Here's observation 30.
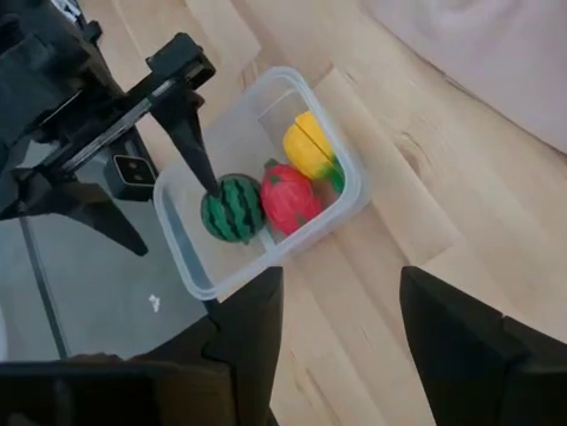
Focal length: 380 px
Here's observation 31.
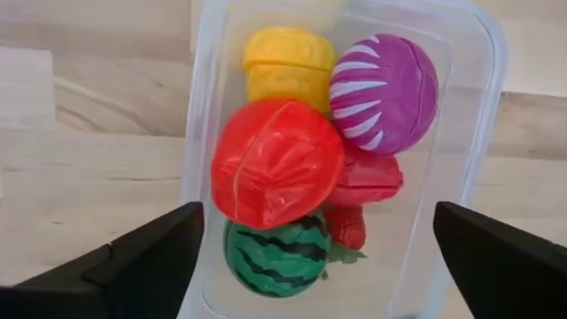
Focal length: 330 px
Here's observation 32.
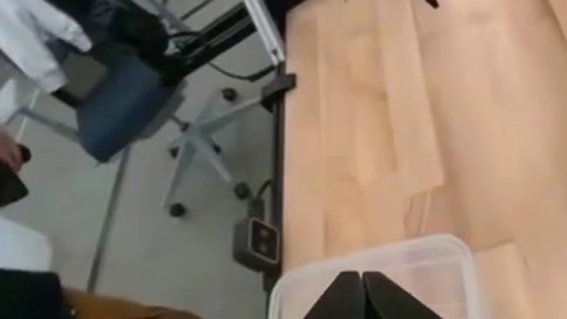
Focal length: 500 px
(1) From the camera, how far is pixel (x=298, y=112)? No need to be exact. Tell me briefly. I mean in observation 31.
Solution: It's roughly 14 cm from the lens.
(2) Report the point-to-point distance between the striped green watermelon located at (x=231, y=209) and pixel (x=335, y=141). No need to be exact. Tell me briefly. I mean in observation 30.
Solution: Best guess: 12 cm.
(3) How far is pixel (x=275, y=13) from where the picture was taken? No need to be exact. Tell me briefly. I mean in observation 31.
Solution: Roughly 20 cm from the viewpoint.
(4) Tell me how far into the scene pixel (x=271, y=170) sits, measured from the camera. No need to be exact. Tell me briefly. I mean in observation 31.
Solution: 14 cm from the camera.
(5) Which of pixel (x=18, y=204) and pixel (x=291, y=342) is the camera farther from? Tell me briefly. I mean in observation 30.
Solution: That's pixel (x=291, y=342).
